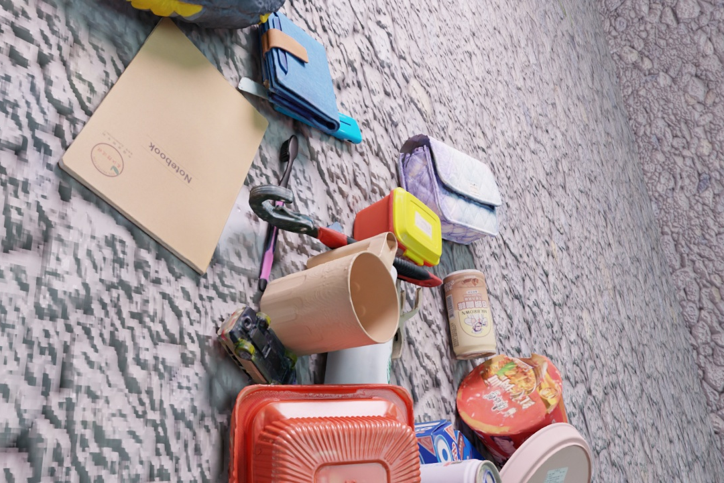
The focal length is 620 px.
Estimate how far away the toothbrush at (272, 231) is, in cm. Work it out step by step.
Opposite edges: (292, 134), (257, 288)
Actual size across the line of sight ≈ 16.1 cm
Size in the image = √((292 − 257)² + (288 − 134)²) = 158 px
Depth = focal length × actual size ÷ size in the image = 620 × 16.1 ÷ 158 = 63.2 cm
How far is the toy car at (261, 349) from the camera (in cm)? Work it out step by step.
Opposite edges: (238, 308), (292, 384)
Actual size across the line of sight ≈ 8.1 cm
Size in the image = √((292 − 238)² + (384 − 308)²) = 93 px
Depth = focal length × actual size ÷ size in the image = 620 × 8.1 ÷ 93 = 54.0 cm
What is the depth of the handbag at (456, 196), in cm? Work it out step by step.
Opposite edges: (414, 135), (496, 236)
Actual size across the line of sight ≈ 19.1 cm
Size in the image = √((496 − 414)² + (236 − 135)²) = 130 px
Depth = focal length × actual size ÷ size in the image = 620 × 19.1 ÷ 130 = 91.1 cm
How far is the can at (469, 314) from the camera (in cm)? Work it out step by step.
Opposite edges: (461, 270), (476, 358)
Actual size across the line of sight ≈ 12.3 cm
Size in the image = √((476 − 461)² + (358 − 270)²) = 89 px
Depth = focal length × actual size ÷ size in the image = 620 × 12.3 ÷ 89 = 85.7 cm
